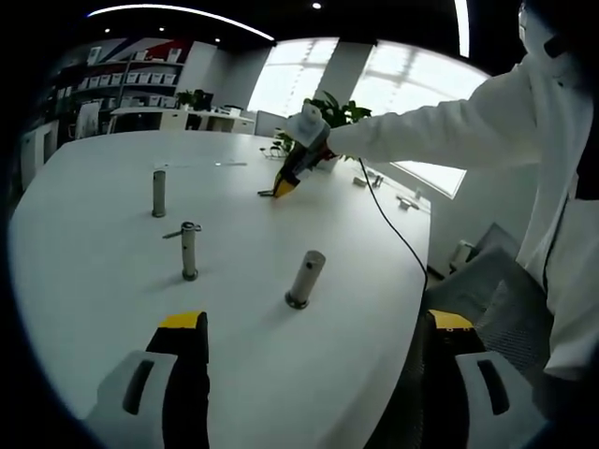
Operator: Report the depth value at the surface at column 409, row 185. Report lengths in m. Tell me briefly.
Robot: The depth is 2.116m.
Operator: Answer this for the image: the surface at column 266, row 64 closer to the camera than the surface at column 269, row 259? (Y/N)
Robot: N
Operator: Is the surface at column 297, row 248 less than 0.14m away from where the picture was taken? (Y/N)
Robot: N
